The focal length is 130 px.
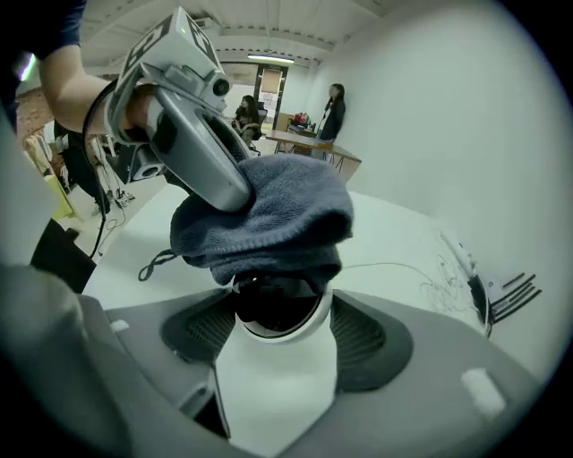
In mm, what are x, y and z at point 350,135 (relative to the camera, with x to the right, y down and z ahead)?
(799, -1103, 1390)

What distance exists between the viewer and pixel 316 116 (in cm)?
243.4

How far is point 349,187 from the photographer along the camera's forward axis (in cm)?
141.7

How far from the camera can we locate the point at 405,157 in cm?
73.8

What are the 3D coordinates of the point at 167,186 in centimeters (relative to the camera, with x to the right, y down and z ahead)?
(-29.9, -9.8, 27.3)

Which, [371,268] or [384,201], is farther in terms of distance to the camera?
[384,201]

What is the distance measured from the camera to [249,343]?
11.6 centimetres

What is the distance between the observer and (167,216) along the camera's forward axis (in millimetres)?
213

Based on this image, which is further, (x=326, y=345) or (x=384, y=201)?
(x=384, y=201)

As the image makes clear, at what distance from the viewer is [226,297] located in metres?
0.070

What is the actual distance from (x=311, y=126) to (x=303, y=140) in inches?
72.19

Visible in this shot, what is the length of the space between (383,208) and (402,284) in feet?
0.992

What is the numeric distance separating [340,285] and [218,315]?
0.595ft

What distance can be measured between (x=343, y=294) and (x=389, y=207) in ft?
1.737

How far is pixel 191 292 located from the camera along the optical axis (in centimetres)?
14.0

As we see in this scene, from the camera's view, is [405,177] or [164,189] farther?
[405,177]

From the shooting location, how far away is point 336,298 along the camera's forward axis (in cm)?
7.3
